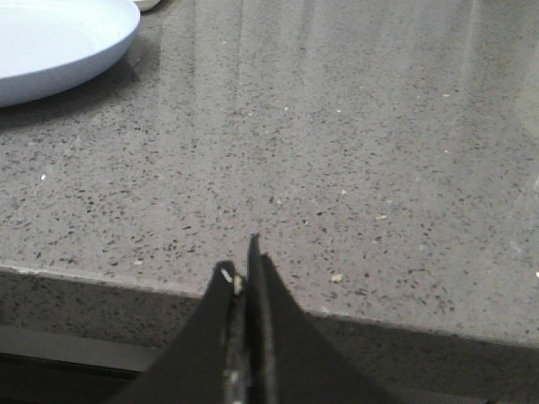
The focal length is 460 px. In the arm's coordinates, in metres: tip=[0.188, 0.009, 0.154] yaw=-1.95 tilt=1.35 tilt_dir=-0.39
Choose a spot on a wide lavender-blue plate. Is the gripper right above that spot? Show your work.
Wide lavender-blue plate: pixel (16, 40)
Where the gripper would land: (243, 398)
Offset right in the picture ≈ -0.174 m
Offset up in the picture ≈ 0.274 m
Picture right, in the arm's axes = (cos(yaw), sin(yaw)) = (cos(-1.95), sin(-1.95)) = (-0.370, -0.929)
Picture up, in the arm's axes = (-sin(yaw), cos(yaw)) = (0.929, -0.370)
Move = offset right × picture right + offset up × picture up = -0.174 × (-0.370, -0.929) + 0.274 × (0.929, -0.370) = (0.319, 0.060) m
Goal = tip + move = (0.188, 0.009) + (0.319, 0.060) = (0.507, 0.069) m
Length of the move = √(0.319² + 0.060²) = 0.325 m
Lined up (within 0.02 m)? 0.325 ≥ 0.02, so no
